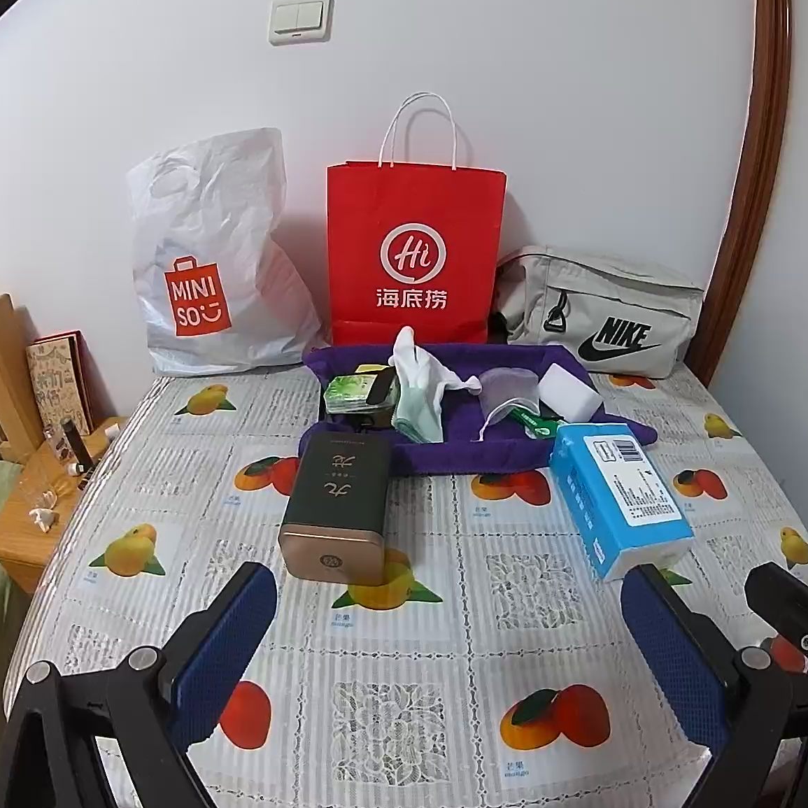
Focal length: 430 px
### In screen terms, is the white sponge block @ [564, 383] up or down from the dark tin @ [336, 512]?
up

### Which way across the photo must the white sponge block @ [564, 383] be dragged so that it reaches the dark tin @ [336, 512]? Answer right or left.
left

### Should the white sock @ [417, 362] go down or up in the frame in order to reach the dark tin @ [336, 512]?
down

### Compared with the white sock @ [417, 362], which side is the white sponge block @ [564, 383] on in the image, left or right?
right

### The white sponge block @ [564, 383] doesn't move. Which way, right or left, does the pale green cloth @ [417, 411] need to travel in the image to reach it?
right

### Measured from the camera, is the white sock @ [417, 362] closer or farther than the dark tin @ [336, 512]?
farther

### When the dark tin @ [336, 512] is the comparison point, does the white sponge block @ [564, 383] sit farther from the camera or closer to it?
farther

